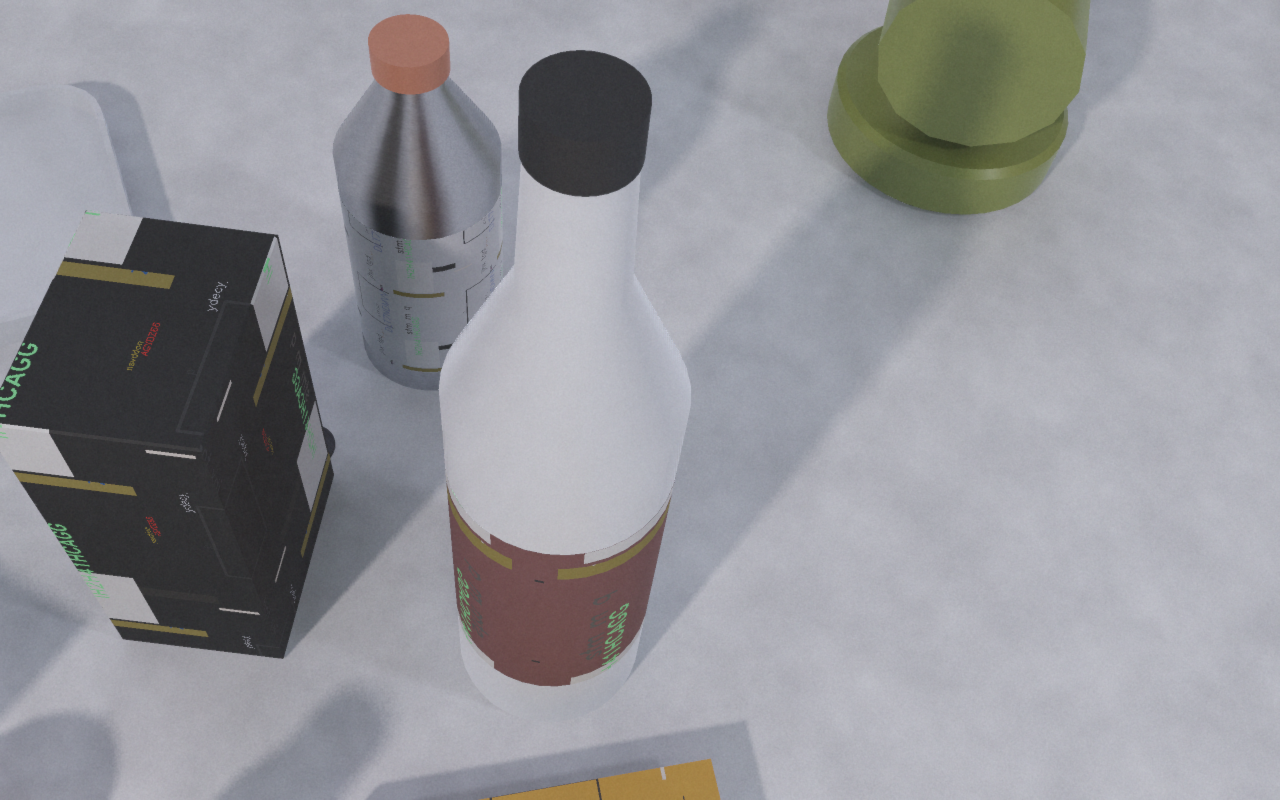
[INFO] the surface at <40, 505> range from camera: 409mm
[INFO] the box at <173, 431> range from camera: 372mm
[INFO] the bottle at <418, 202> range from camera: 481mm
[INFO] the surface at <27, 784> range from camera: 467mm
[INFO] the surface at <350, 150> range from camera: 483mm
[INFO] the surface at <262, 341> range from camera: 418mm
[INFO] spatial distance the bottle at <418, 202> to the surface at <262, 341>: 95mm
